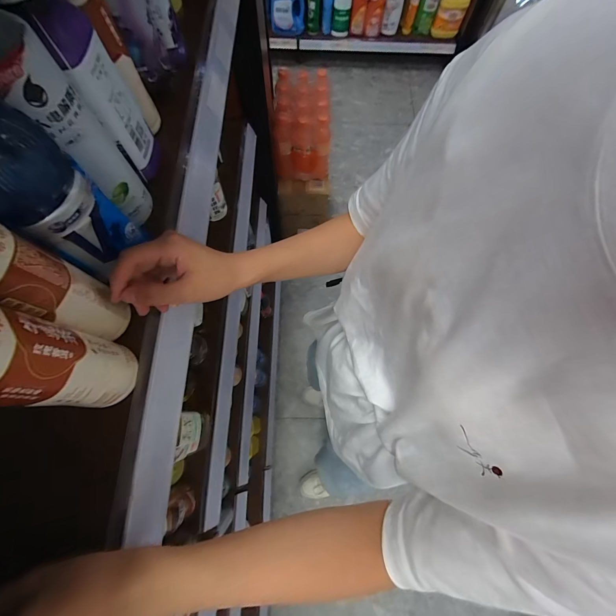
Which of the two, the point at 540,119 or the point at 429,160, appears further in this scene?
the point at 429,160

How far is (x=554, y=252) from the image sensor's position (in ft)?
0.574

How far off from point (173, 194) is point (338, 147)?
1556mm

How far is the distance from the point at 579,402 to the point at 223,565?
0.273 meters

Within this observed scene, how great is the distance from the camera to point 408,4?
162.8 cm

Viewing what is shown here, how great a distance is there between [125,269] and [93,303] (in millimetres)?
38

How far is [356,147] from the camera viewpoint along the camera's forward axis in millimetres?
1739

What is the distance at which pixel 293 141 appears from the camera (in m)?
0.970

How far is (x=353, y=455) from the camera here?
49.5 cm

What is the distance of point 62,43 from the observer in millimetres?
236

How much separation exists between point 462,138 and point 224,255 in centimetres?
23.2

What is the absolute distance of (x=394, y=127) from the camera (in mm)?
1784

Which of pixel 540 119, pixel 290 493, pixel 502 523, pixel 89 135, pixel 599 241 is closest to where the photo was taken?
pixel 599 241

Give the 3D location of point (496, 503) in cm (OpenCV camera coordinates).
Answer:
(13.0, 13.4, 21.4)

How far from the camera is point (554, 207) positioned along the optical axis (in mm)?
173

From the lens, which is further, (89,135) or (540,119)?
(89,135)

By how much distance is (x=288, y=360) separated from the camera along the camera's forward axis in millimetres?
1374

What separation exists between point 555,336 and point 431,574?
20.4 cm

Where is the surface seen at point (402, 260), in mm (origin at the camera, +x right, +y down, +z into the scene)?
(85, -42, 278)

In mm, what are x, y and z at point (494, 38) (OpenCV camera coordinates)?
(121, -175, 202)

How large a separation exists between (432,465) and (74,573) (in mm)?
285

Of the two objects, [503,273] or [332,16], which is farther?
[332,16]

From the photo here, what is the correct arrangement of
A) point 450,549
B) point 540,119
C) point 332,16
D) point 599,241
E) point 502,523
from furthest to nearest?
1. point 332,16
2. point 450,549
3. point 502,523
4. point 540,119
5. point 599,241
